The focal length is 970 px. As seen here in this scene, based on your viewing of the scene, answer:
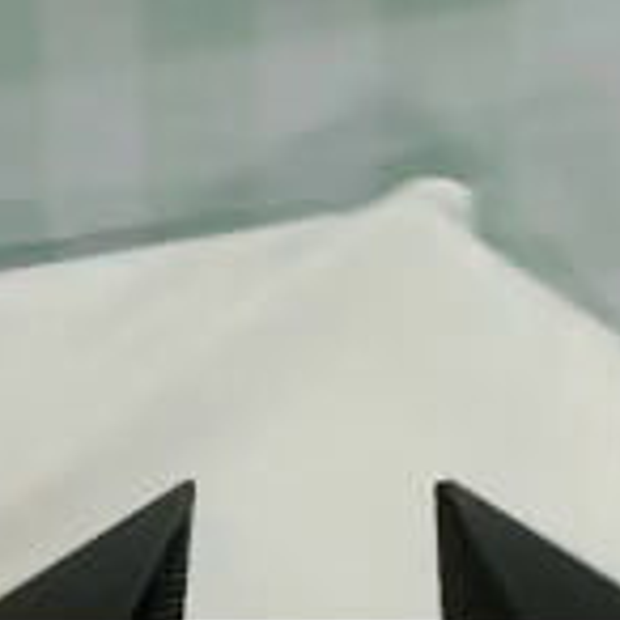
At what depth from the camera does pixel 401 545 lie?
308mm

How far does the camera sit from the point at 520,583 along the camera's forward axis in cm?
14.6

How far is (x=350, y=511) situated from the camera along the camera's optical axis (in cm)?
31.2

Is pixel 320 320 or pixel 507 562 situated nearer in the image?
pixel 507 562

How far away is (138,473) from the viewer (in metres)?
0.338

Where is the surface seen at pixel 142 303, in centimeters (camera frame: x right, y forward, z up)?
(-5.7, 33.0, 0.2)

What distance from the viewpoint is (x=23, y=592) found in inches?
5.45

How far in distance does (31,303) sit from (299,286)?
0.103 metres

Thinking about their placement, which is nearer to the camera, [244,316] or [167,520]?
[167,520]

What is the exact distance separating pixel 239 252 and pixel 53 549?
0.134 meters

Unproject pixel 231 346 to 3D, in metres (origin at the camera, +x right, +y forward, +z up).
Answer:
(-0.026, 0.320, -0.012)

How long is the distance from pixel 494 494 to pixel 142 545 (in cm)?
16.1

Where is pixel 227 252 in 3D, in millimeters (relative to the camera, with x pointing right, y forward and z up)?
(-27, 317, 19)

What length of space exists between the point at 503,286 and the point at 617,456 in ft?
0.195

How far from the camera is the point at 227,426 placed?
32.3 cm

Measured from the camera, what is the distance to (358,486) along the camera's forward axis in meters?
0.310

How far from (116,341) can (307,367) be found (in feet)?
0.232

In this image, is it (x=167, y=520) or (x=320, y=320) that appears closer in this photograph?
(x=167, y=520)

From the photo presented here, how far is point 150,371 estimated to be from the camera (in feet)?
1.088

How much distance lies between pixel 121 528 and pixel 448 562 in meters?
0.062

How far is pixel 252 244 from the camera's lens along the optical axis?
315 millimetres
